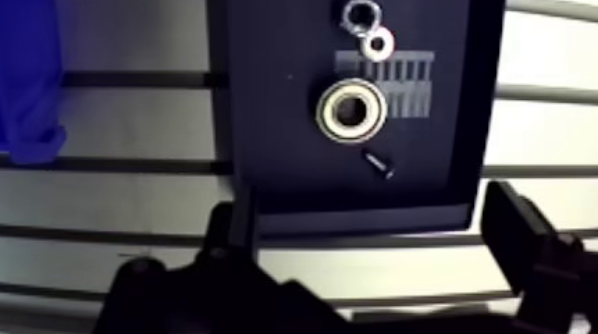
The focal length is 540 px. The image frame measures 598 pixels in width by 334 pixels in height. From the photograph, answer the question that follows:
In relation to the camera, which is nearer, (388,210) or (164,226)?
(388,210)

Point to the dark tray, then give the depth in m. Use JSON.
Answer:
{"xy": [278, 68], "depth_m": 0.255}

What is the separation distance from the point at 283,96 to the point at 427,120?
77 millimetres

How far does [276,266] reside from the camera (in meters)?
0.319

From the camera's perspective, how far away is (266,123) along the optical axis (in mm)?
268

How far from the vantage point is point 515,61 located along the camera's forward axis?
268mm

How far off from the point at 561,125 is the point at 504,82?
5.2cm

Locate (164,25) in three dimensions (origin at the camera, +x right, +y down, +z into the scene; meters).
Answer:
(-0.065, -0.068, 0.247)

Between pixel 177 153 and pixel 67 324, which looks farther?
pixel 67 324

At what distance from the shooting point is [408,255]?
32.6 cm

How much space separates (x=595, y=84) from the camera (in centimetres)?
27.8

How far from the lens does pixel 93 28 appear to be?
0.244 meters

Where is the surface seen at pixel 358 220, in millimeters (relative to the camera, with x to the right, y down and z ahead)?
(30, 28, 274)

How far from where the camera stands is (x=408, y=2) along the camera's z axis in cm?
24.4

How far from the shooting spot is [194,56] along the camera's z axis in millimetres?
255

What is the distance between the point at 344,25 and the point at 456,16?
2.35 inches

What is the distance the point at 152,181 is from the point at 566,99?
24.4 centimetres

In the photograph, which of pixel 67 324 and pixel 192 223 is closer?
pixel 192 223
